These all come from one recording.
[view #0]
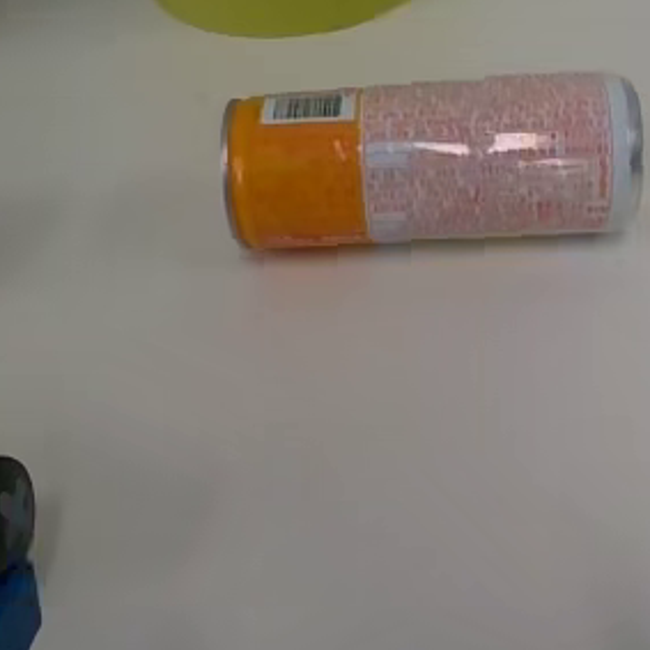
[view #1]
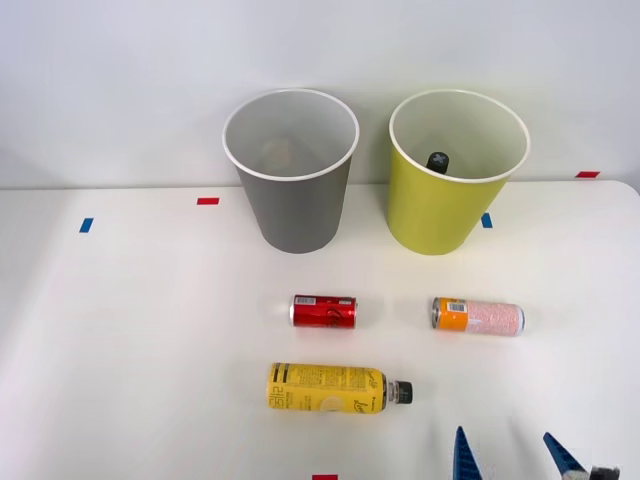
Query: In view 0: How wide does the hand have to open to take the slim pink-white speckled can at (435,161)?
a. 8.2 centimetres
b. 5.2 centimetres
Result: b. 5.2 centimetres
